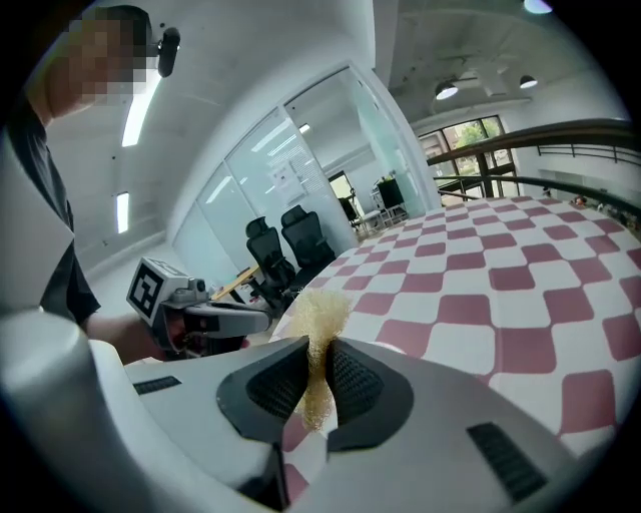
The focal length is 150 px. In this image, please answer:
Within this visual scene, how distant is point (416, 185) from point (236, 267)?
2.970m

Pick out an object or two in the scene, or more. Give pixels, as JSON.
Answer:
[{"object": "sponge", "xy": [318, 331]}]

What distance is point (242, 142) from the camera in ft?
5.059

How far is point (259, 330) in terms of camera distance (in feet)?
0.542

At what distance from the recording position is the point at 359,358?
7.1cm

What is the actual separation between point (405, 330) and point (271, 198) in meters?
2.004

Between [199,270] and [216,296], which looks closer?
[216,296]

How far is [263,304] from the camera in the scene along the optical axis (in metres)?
2.498

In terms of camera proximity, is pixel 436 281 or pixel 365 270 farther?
pixel 365 270

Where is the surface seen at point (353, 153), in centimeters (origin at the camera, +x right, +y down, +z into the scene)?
(86.5, -295.2, 363.4)

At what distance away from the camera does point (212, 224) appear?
2253 millimetres

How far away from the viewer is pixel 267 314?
0.182 meters

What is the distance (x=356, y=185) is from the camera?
168.31 inches

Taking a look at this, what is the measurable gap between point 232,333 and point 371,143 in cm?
459.6

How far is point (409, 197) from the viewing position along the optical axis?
1.885 m

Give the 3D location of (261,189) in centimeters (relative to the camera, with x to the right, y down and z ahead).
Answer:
(-78.8, -92.0, 179.4)

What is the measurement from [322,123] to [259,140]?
2.929m

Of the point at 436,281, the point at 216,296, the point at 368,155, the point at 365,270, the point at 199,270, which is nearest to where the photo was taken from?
the point at 436,281
